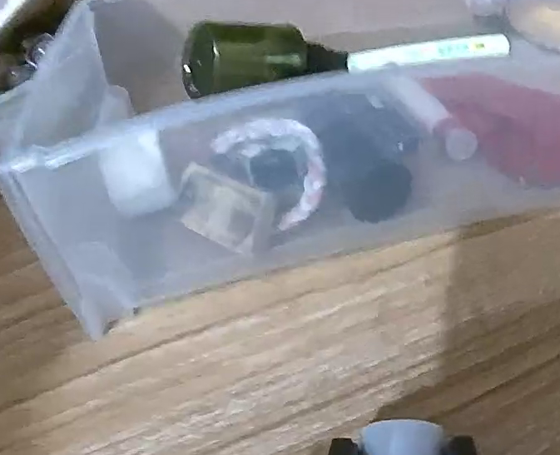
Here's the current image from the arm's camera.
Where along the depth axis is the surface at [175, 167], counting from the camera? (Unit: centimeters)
14.5 cm.
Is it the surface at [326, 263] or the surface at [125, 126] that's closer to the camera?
The surface at [125, 126].
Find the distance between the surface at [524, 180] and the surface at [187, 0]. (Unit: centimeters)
19.4 cm.
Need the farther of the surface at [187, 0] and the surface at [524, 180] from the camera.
The surface at [187, 0].
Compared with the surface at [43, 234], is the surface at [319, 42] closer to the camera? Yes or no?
No.
